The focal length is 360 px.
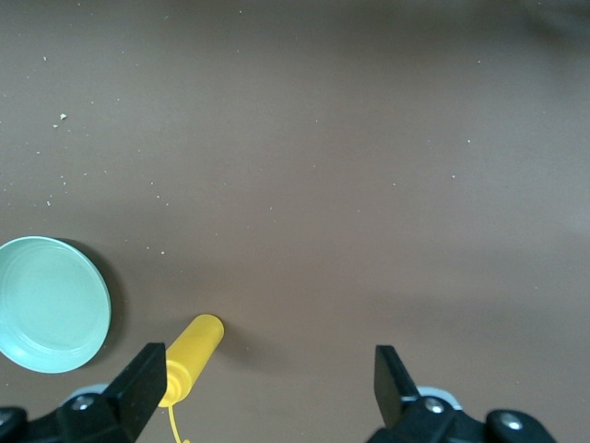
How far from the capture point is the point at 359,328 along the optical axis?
47.4cm

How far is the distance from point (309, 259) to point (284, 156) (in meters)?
0.138

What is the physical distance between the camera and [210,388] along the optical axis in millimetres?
510

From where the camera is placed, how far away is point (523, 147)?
0.427 metres

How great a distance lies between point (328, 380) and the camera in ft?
1.600

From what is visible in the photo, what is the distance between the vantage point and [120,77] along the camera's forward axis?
18.33 inches

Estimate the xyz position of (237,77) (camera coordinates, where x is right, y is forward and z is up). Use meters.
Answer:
(-0.076, 0.450, 0.185)

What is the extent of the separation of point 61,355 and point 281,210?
0.389m

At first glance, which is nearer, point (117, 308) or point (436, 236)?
point (436, 236)

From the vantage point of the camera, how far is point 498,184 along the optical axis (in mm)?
435

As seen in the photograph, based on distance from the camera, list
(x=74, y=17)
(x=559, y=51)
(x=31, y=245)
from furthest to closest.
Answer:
(x=31, y=245) → (x=74, y=17) → (x=559, y=51)

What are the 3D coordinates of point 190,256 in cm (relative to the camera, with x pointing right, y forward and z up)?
(-14.6, 48.7, -4.5)

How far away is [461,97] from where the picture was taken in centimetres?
42.7

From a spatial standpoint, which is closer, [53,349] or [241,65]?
[241,65]

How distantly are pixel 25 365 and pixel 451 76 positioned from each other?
695 millimetres

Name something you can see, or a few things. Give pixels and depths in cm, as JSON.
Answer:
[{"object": "yellow bottle", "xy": [187, 363], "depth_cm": 38.0}]

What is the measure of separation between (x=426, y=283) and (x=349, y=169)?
0.177 metres

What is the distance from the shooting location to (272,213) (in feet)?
1.535
